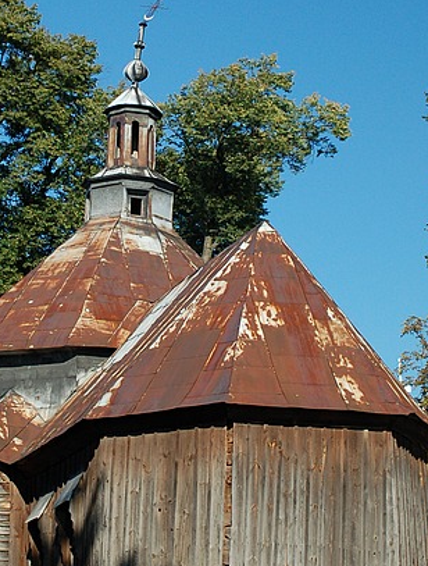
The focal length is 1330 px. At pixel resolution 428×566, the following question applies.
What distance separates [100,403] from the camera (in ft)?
73.9

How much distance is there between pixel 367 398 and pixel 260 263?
135 inches

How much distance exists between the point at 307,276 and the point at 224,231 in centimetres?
1732

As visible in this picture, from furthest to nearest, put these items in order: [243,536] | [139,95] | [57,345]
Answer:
[139,95] → [57,345] → [243,536]

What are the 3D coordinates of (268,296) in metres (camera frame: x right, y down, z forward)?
(0.94, 0.24, 22.73)

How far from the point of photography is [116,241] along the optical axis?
32828 millimetres

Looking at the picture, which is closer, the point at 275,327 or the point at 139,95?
the point at 275,327

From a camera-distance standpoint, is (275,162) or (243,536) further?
(275,162)

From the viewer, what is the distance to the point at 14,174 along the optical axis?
37.9 m

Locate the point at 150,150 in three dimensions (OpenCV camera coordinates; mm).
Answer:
(-1727, -3605, 36105)

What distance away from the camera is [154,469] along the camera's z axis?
21453mm

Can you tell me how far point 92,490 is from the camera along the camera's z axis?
22399mm

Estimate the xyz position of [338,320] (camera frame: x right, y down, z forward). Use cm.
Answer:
(215, 65, 2293)

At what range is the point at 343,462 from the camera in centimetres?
2123

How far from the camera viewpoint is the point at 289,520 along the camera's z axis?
20.7m

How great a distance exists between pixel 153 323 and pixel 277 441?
241 inches

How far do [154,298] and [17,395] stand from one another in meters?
3.95

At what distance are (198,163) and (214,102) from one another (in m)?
1.98

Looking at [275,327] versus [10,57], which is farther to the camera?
[10,57]

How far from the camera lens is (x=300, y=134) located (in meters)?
42.5

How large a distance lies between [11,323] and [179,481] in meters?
10.6

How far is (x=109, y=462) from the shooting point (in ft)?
72.4

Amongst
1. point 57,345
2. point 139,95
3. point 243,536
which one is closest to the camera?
point 243,536
